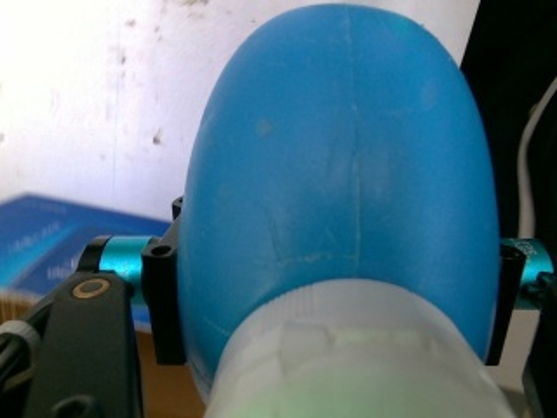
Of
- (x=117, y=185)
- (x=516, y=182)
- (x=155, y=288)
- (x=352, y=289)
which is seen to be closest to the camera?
(x=352, y=289)

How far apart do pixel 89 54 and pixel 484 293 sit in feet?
1.231

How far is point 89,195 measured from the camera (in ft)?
1.257

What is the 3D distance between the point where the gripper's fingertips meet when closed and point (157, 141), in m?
0.288

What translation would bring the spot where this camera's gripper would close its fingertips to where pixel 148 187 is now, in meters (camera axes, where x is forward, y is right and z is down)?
(0.263, -0.140, -0.029)

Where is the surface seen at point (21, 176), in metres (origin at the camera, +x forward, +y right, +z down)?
(0.382, -0.260, -0.033)

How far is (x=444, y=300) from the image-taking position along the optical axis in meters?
0.067

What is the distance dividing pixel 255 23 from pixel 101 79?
0.149m

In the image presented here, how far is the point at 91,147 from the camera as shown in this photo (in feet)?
1.205

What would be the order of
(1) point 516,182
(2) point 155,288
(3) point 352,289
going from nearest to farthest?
(3) point 352,289 → (2) point 155,288 → (1) point 516,182

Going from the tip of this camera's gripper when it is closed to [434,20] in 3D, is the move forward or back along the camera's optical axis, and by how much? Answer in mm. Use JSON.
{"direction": "forward", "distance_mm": 203}

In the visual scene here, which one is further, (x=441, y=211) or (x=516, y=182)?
(x=516, y=182)

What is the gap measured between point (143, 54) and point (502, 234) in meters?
0.444

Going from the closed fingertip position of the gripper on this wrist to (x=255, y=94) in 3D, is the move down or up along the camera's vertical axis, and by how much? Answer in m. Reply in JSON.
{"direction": "up", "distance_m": 0.030}

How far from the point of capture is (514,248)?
85 millimetres

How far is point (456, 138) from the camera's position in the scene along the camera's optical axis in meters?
0.072

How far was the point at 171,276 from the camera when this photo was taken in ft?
0.273

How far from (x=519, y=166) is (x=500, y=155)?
0.082 ft

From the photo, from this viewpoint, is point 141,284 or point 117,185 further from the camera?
point 117,185

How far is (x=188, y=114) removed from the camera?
0.352 meters

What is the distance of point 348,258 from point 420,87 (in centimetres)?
3.6

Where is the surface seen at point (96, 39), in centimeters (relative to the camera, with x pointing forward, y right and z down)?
(33.6, -16.2, -15.1)

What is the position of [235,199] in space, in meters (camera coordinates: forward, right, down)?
(0.071, -0.008, -0.002)

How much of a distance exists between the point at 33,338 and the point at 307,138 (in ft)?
0.203

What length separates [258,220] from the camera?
6.9cm

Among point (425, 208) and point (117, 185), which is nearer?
point (425, 208)

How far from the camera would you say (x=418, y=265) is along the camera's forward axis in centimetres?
6.6
